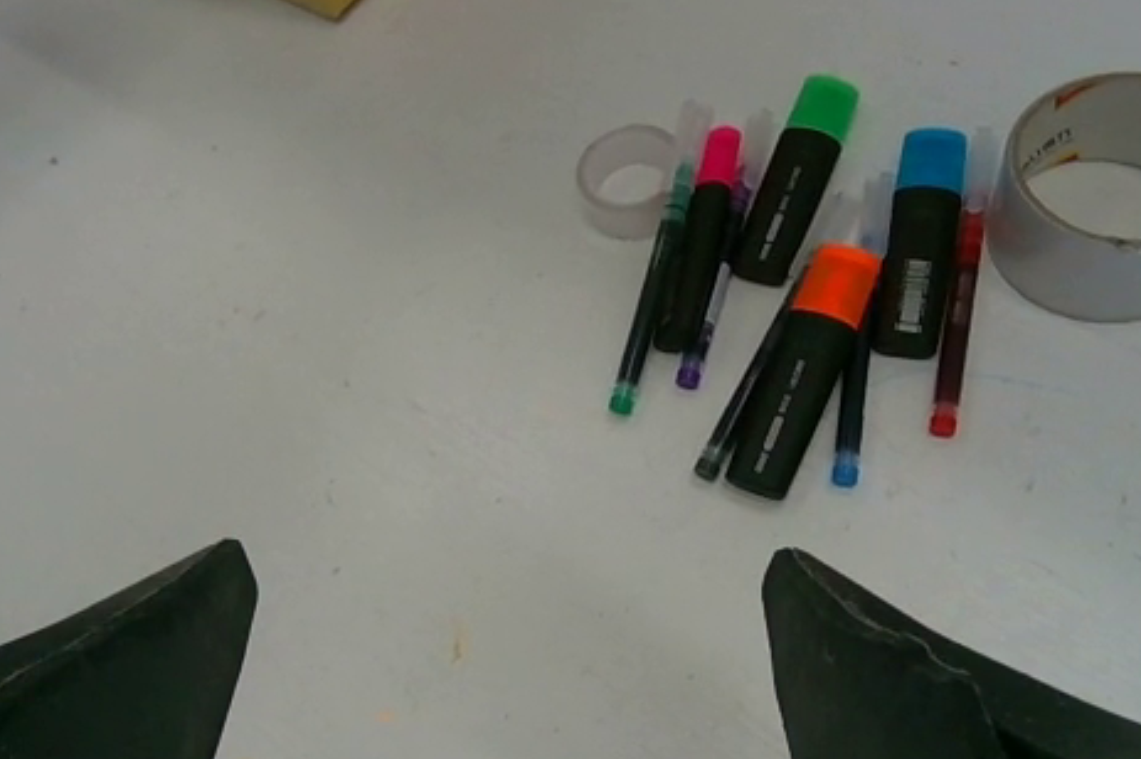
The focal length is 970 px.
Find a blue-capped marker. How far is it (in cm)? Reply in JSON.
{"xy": [927, 200], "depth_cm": 38.8}
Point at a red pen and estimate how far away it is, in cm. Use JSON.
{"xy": [982, 156], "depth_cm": 40.6}
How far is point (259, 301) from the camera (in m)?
0.469
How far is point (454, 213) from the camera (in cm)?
46.5
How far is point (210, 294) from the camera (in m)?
0.479
